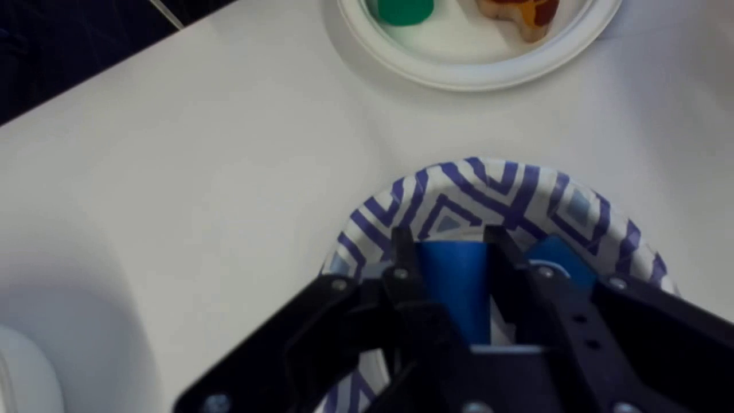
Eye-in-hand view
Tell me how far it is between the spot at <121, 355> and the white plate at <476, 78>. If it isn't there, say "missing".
Roughly 24.1 cm.

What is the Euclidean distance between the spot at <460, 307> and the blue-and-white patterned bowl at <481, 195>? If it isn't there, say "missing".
Around 6.2 cm, point to point.

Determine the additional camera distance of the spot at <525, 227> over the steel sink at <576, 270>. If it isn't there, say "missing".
missing

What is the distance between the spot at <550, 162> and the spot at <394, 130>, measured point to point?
About 8.3 cm, straight-line.

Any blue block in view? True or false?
True

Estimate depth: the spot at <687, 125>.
Maybe 21.0 cm.

